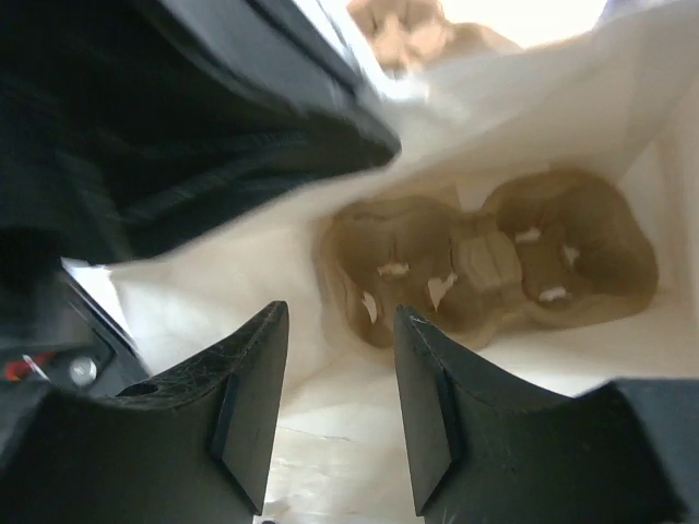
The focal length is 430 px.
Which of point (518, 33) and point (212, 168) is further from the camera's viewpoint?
point (518, 33)

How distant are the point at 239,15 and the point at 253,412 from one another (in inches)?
3.07

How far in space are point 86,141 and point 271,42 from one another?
3.4 centimetres

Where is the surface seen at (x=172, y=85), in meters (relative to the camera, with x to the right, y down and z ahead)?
(-0.027, -0.027, 0.066)

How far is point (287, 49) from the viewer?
0.247 feet

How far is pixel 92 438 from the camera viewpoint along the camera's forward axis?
4.1 centimetres

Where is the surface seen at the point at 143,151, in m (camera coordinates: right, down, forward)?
(-0.037, -0.020, 0.078)

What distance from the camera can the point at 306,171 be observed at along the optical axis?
0.12 metres

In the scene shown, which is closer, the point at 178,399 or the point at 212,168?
the point at 178,399

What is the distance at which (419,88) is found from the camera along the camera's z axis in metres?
0.10

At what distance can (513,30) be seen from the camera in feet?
1.58

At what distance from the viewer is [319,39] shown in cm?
8.7

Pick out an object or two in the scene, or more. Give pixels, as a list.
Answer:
- cup carrier [492, 268]

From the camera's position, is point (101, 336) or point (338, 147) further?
point (101, 336)

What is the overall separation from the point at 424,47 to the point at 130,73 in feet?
1.43

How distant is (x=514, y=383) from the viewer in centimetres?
7.9

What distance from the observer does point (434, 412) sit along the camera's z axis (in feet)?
0.27

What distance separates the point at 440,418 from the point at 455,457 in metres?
0.01
